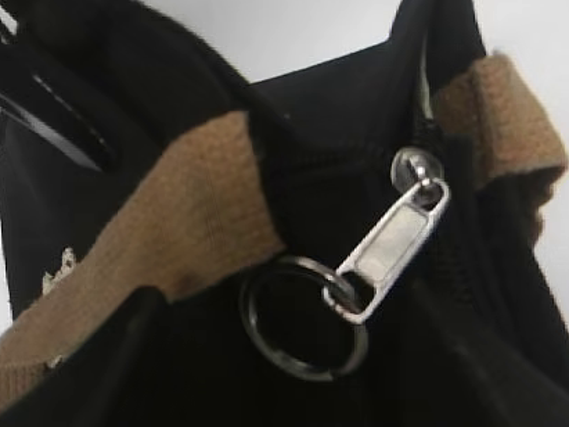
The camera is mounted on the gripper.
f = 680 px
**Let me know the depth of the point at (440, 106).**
Around 14.3 cm.

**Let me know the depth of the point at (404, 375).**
Around 11.5 cm.

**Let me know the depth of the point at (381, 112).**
Around 12.5 cm.

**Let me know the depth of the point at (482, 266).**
Around 12.2 cm.

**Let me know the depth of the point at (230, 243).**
Around 11.6 cm.

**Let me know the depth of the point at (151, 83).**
Around 12.7 cm.

